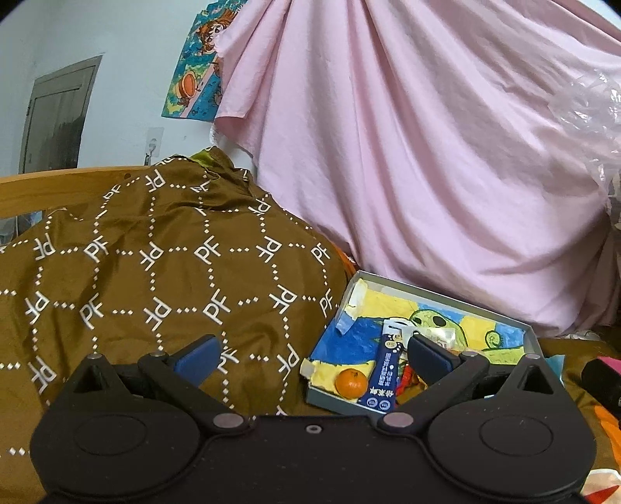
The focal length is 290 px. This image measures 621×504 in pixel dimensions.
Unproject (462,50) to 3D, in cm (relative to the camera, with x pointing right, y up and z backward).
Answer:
(28.8, 42.6, -39.1)

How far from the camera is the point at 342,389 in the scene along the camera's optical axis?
0.297 meters

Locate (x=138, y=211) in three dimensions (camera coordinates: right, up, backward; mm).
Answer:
(-220, 71, -312)

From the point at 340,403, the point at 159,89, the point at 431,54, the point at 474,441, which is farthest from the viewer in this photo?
the point at 159,89

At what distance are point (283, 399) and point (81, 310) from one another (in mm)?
236

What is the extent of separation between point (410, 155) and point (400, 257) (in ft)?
0.600

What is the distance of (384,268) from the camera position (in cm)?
48.9

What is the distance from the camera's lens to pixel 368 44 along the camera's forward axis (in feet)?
1.392

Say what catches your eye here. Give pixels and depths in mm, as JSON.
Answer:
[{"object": "long blue packet", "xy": [386, 372], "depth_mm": 332}, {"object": "shallow grey box", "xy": [446, 295], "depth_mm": 467}, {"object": "pink sheet", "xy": [427, 155], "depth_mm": 455}]

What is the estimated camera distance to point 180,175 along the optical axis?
0.367 meters

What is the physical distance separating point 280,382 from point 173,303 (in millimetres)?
142

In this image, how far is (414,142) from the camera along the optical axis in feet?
1.515

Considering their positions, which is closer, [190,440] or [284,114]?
[190,440]

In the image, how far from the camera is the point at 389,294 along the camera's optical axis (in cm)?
47.8

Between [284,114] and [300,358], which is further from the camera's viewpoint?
[284,114]

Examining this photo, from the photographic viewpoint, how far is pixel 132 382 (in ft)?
0.259

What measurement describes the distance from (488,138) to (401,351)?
399 mm

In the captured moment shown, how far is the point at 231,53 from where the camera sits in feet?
1.392
